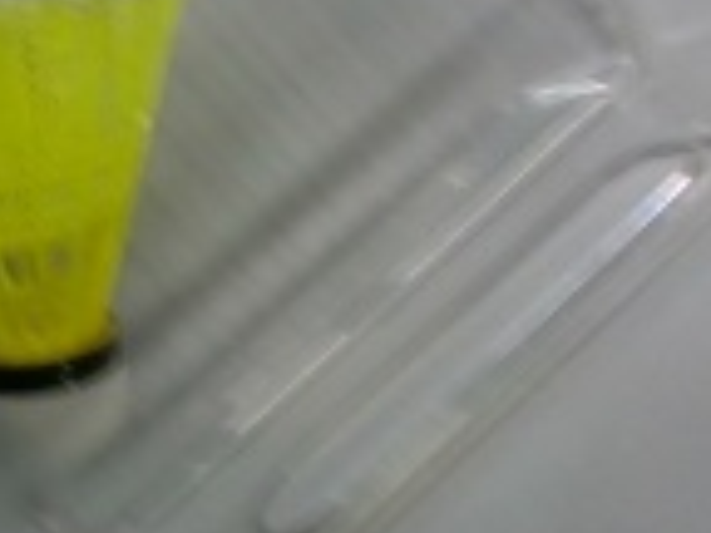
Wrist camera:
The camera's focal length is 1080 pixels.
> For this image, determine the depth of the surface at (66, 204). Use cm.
16.6 centimeters
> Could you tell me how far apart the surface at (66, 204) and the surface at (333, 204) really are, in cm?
6.3 centimeters
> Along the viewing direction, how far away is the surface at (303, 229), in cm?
21.3 centimeters
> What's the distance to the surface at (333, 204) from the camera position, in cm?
21.4 centimeters
